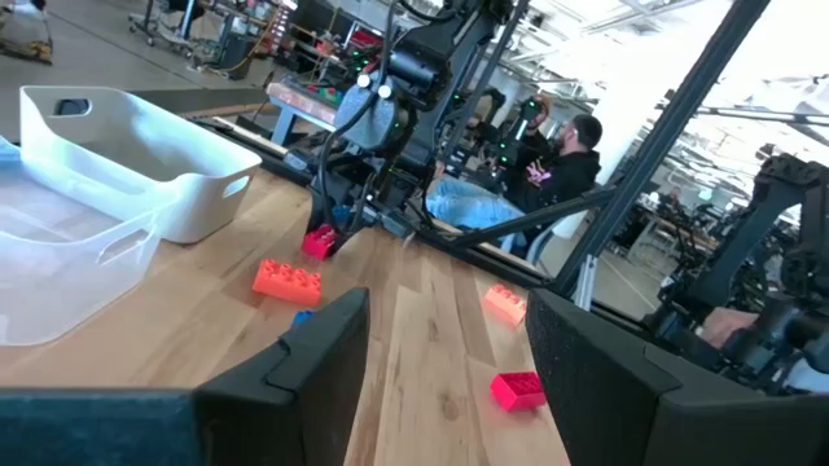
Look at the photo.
Looking down from my wrist, is the red block at (283, 282) off to my left?
yes
After a 15 cm push forward along its pointing axis, is the end effector still shy of the red block at (283, 282)?
yes
